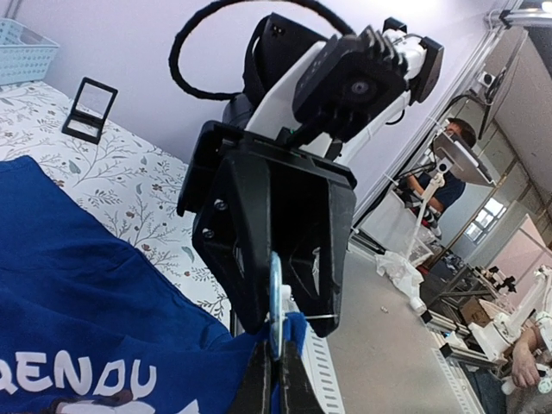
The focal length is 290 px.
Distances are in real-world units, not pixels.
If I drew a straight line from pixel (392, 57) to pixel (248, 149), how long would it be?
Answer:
8.0 centimeters
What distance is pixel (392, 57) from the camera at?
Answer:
It's roughly 10.5 centimeters from the lens.
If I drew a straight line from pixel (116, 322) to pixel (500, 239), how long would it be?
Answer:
Around 478.0 centimeters.
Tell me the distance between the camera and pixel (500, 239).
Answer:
Pixel (500, 239) sits about 343.9 centimeters away.
